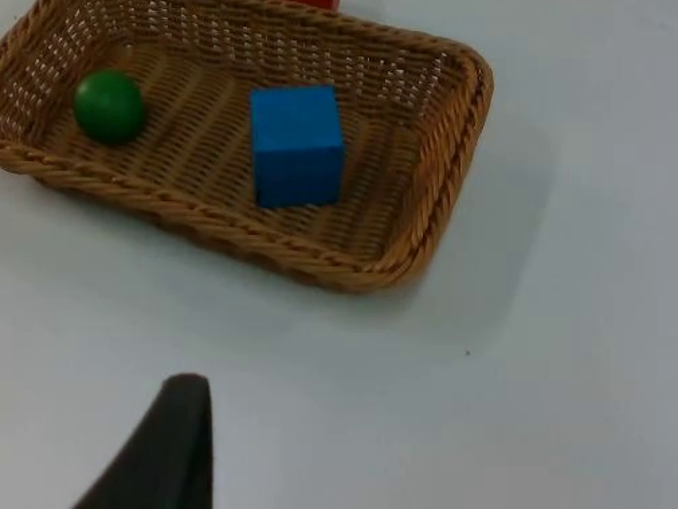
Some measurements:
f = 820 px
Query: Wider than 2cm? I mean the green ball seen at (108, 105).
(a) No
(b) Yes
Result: b
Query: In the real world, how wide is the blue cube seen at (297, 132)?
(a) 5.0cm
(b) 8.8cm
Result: a
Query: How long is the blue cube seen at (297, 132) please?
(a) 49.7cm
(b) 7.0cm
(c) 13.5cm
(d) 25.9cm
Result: b
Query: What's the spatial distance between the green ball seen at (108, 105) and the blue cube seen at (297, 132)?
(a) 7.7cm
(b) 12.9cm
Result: b
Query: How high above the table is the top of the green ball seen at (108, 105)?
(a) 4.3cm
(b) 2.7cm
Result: a
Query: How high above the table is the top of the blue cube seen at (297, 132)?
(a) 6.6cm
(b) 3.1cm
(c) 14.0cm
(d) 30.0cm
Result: a
